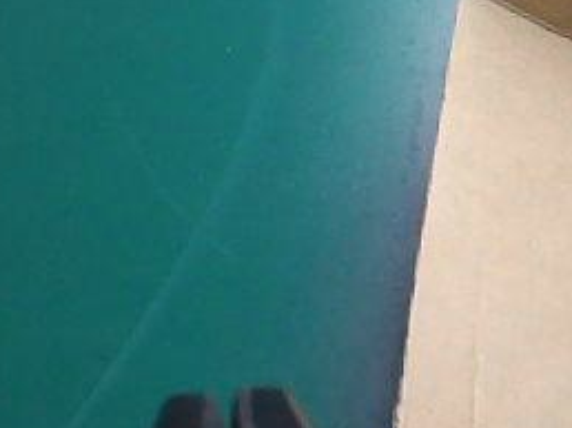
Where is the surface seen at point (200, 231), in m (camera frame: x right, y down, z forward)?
(-0.031, 0.006, 0.394)

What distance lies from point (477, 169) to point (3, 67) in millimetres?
215

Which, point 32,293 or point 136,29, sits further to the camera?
point 136,29

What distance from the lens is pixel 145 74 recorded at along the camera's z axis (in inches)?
18.42

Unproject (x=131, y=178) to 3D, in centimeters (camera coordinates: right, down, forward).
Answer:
(-5.9, -1.4, 41.7)

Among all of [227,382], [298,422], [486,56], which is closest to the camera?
[298,422]

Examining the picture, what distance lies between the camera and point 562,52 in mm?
443

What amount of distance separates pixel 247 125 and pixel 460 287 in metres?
0.12

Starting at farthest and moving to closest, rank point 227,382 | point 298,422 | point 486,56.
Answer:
point 486,56
point 227,382
point 298,422

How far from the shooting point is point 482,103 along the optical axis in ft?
1.34

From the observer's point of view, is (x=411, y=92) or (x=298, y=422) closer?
(x=298, y=422)

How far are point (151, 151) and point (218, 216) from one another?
0.155ft

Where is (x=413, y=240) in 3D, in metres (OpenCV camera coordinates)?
(0.045, 0.009, 0.389)

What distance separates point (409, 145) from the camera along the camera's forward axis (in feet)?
1.40

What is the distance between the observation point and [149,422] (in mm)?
332

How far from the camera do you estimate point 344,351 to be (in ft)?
1.15

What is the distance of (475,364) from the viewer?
13.53 inches

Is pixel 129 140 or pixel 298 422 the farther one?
pixel 129 140

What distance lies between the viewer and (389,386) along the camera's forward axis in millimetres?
342

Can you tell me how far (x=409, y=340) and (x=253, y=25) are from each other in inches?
8.03

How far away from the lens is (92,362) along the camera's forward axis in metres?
0.35

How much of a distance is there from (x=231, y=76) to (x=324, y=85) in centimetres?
4.0
